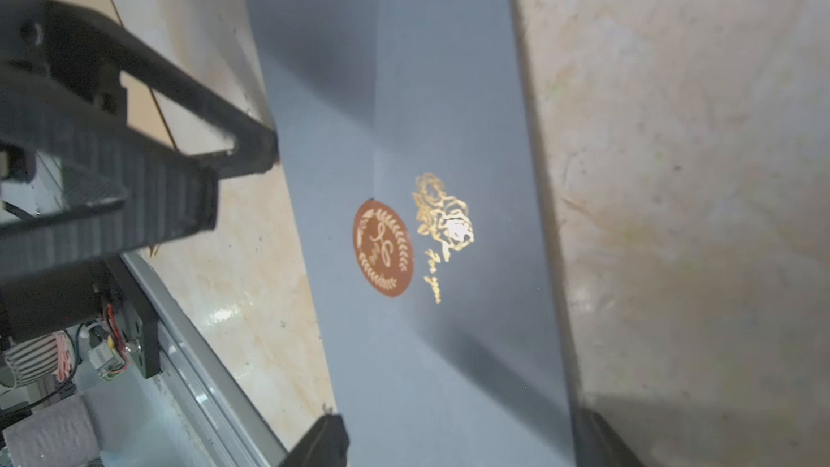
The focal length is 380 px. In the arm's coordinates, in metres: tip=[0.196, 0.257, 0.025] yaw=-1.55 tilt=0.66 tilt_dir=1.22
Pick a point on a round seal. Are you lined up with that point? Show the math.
Round seal: at (380, 236)
Where the gripper would land if lowered straight down: (495, 388)
Offset right in the picture ≈ -0.043 m
Offset up in the picture ≈ 0.033 m
Picture right, in the arm's axes = (cos(yaw), sin(yaw)) = (cos(-1.55), sin(-1.55)) = (0.021, -1.000)
Picture up, in the arm's axes = (-sin(yaw), cos(yaw)) = (1.000, 0.021)
Move = offset right * picture right + offset up * picture up = -0.043 * (0.021, -1.000) + 0.033 * (1.000, 0.021) = (0.032, 0.044) m
New position = tip + move = (0.196, 0.257) + (0.032, 0.044) = (0.228, 0.301) m
Length of the move = sqrt(0.032^2 + 0.044^2) = 0.054 m
Lined up (within 0.02 m)? 0.054 >= 0.02, so no
